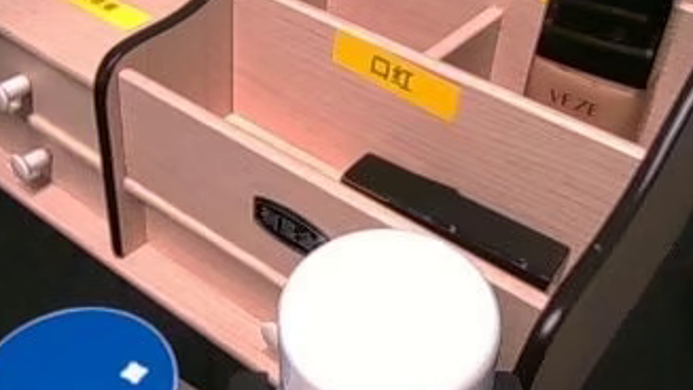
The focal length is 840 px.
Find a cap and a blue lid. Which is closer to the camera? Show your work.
Cap: at (391, 318), depth ≈ 12.3 cm
Blue lid: at (75, 388), depth ≈ 21.9 cm
Depths: 12.3 < 21.9
Closer to the camera: cap
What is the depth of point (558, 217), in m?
0.261
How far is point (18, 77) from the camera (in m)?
0.319
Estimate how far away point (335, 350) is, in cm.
11.9
